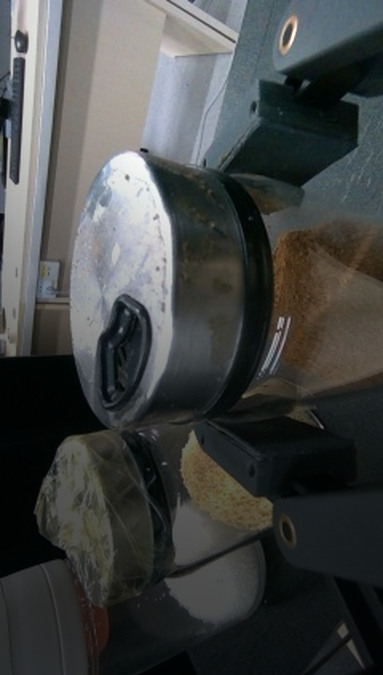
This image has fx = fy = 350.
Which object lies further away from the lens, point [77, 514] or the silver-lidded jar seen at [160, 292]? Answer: point [77, 514]
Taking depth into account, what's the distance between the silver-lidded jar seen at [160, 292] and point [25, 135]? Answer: approx. 1616 millimetres
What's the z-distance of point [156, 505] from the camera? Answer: approx. 108 millimetres
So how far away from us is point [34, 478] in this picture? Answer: approx. 1209 millimetres
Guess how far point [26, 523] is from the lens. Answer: approx. 1115 millimetres
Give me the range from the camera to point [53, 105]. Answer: approx. 1197 millimetres
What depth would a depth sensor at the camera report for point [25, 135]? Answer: approx. 1318 millimetres
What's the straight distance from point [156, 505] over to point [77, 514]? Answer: approx. 24 millimetres
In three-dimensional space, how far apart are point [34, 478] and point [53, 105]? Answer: approx. 1304 millimetres
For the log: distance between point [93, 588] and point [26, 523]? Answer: approx. 1240 millimetres
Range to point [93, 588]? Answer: approx. 108 millimetres
